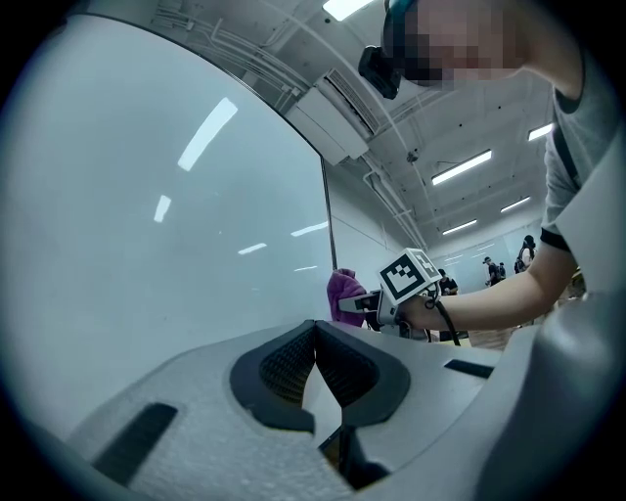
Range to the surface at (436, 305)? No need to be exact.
Its depth is about 17 centimeters.

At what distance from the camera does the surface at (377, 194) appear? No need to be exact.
Approximately 221 centimeters.

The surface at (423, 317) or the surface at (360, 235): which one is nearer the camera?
The surface at (423, 317), it seems.

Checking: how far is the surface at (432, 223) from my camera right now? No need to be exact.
I'd say 434 centimeters.

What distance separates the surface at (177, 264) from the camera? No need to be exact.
Somewhere near 13 centimeters.

